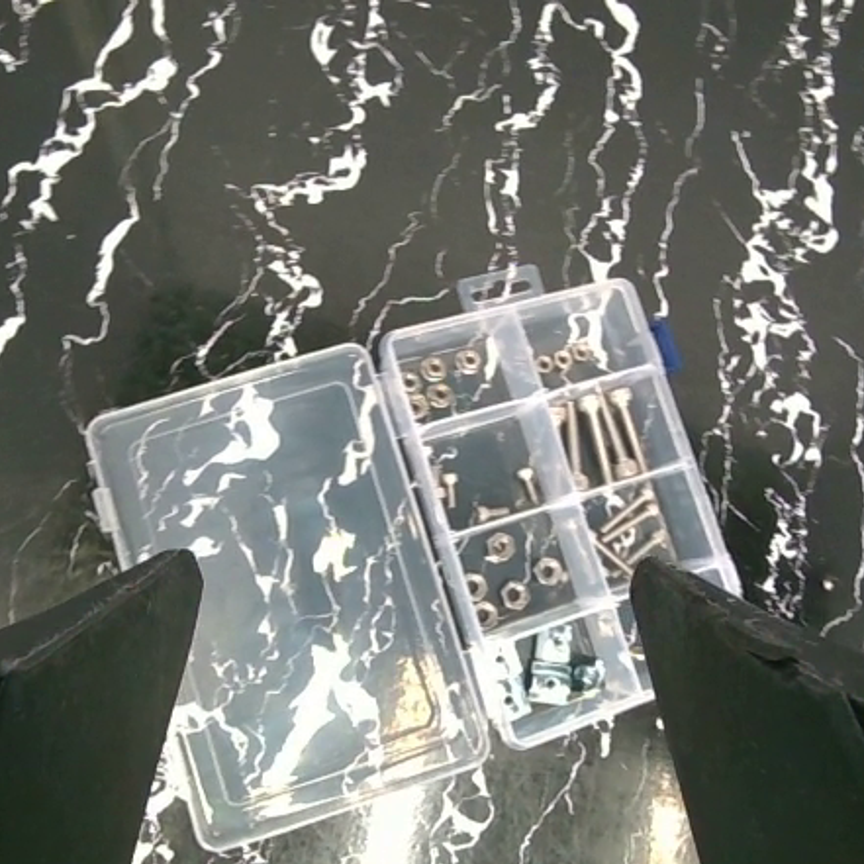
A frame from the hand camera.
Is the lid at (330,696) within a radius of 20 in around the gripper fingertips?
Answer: yes
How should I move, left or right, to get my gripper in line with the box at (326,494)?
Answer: left
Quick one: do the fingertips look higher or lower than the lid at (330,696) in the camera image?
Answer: higher
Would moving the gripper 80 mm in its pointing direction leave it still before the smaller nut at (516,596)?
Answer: yes
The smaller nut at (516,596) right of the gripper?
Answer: yes
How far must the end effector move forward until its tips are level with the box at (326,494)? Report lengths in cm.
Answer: approx. 15.4 cm
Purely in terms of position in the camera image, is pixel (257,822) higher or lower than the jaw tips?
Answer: lower
